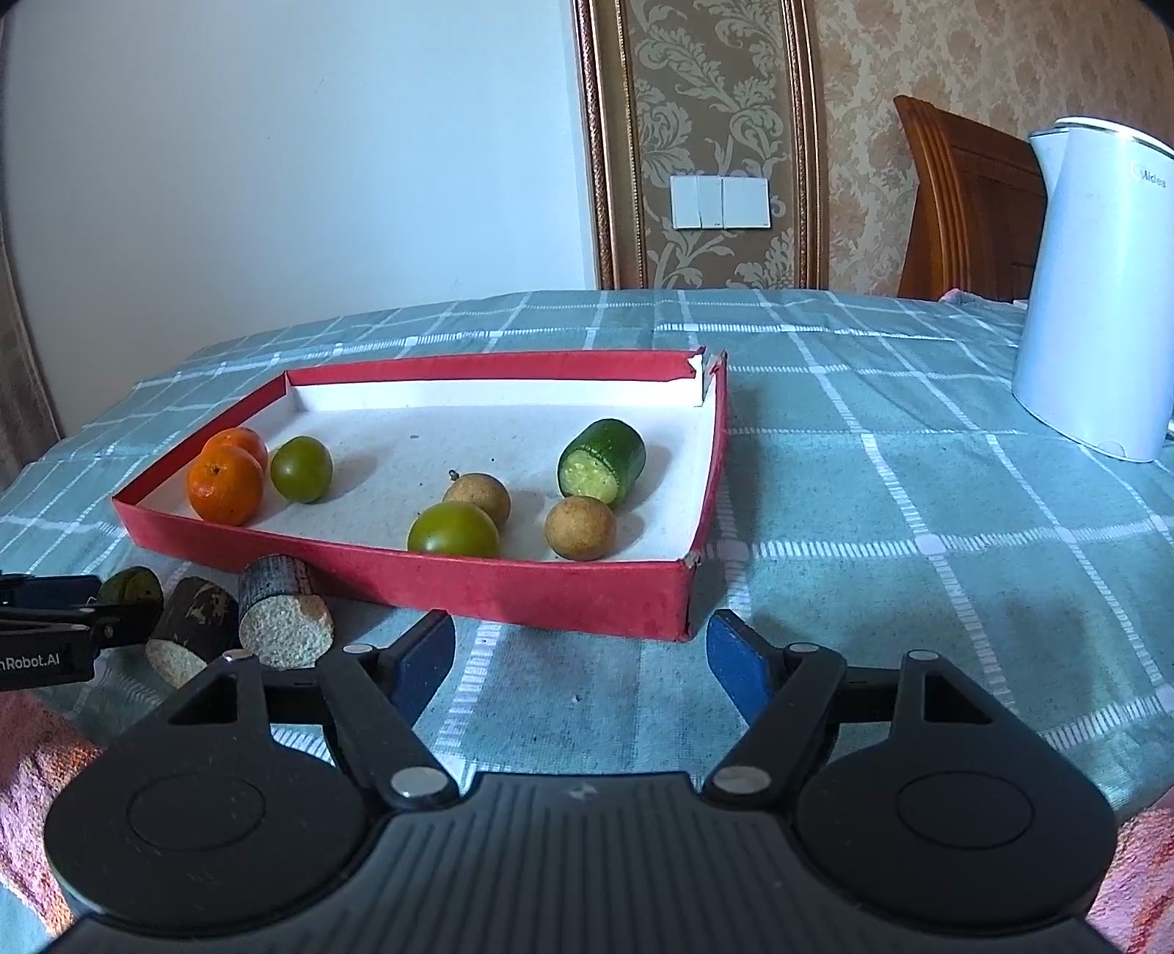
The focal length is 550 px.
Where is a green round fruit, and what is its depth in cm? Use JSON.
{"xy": [454, 528], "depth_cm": 18.8}
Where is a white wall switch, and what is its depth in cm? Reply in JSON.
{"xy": [743, 197], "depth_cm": 78.0}
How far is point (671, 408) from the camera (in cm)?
31.7
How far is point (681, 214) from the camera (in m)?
0.783
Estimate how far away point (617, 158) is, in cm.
71.9
